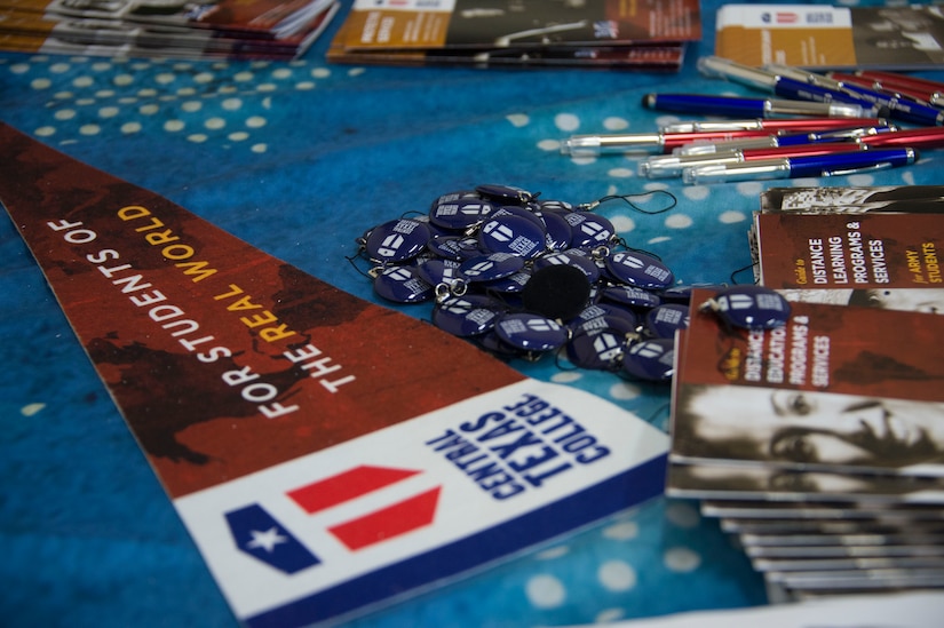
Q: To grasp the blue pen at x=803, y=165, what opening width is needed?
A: That'd be about 0.9 cm.
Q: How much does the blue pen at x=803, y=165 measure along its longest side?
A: I'd guess 13.5 cm.
